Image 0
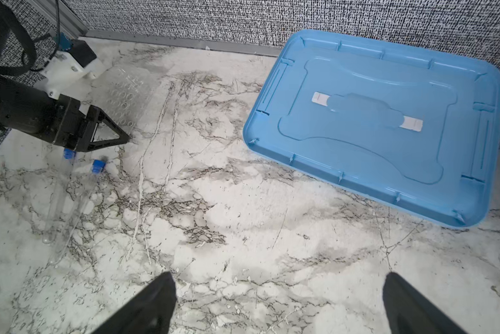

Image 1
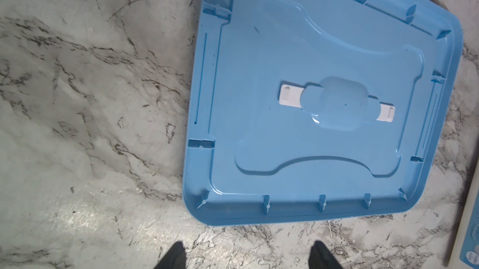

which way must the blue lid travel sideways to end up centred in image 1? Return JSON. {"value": "left"}
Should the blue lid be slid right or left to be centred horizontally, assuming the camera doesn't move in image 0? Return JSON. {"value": "left"}
